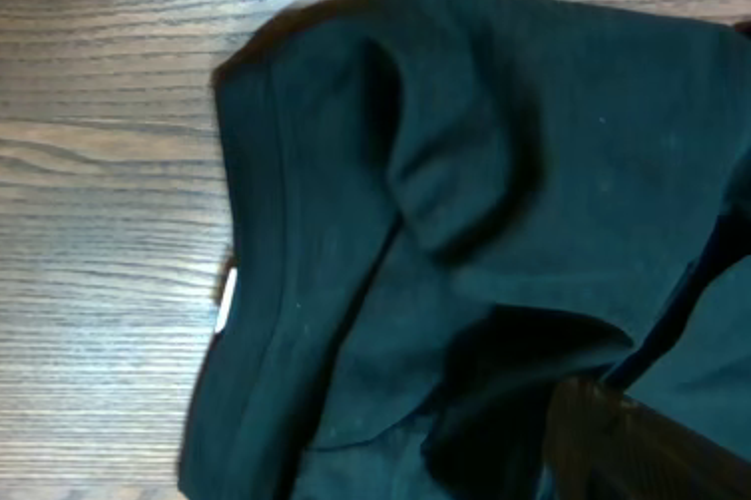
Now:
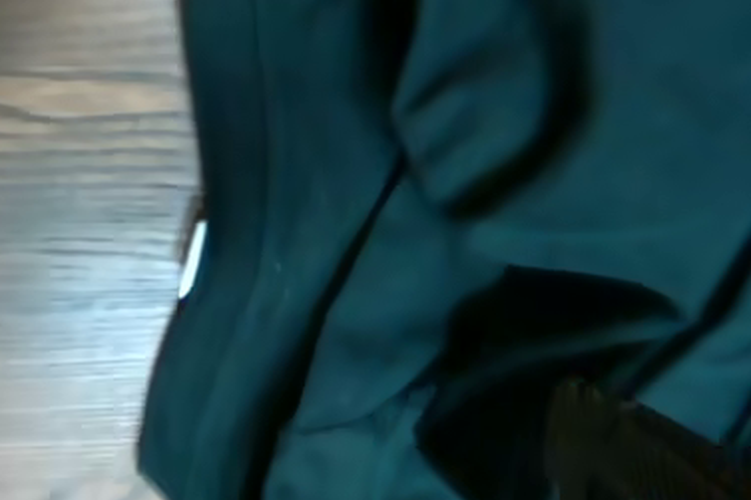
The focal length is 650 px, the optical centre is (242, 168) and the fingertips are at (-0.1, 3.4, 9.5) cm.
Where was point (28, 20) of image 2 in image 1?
[84, 81]
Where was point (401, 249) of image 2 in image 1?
[401, 290]
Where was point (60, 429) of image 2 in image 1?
[83, 432]
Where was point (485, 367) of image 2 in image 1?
[478, 393]
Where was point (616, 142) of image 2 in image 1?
[570, 199]
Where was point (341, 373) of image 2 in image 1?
[355, 398]
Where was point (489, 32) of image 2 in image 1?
[461, 116]
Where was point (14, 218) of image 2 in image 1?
[62, 242]
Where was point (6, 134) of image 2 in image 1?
[61, 172]
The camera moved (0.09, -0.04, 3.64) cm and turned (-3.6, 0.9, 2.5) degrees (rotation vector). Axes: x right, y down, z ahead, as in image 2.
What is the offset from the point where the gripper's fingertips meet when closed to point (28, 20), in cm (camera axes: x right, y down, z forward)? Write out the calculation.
Same point in image 1: (84, 81)
Lens distortion: small
With the camera's turn undone = (84, 81) rotated by (3.6, -0.9, -2.5) degrees = (67, 46)
Shift in x = 67 - 28 = 39 px
Pixels from centre = 67 - 242 = -175 px
Depth = (focal length · move right - pixels from centre · move ahead) / shift = (650 · 0.09 - (-175) · 3.64) / 39 = (58.5 - (-637)) / 39 = 695.5 / 39 = 17.8 cm
Right of the camera = (x - centre x) · depth / focal length = (28 - 242) · 17.8 / 650 = -5.9 cm
Down from the camera = (y - centre y) · depth / focal length = (20 - 168) · 17.8 / 650 = -4.1 cm
From the fingertips = (right, down, depth) - fingertips = (-5.9, -4.1, 17.8) - (-0.1, 3.4, 9.5) = (-5.8, -7.5, 8.3) cm
Between the fingers? no
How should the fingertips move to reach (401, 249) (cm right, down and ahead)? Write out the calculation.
Same point in image 1: (401, 290)
Lens distortion: small
With the camera's turn undone = (401, 290) rotated by (3.6, -0.9, -2.5) degrees = (393, 241)
Shift in x = 393 - 401 = -8 px, too small to triangulate
Depth by eye ≈ 21.0 cm
Right of the camera = (x - centre x) · depth / focal length = (401 - 242) · 21.0 / 650 = 5.1 cm
Down from the camera = (y - centre y) · depth / focal length = (249 - 168) · 21.0 / 650 = 2.6 cm
From the fingertips = (right, down, depth) - fingertips = (5.1, 2.6, 21.0) - (-0.1, 3.4, 9.5) = (5.2, -0.8, 11.5) cm
Between the fingers? no
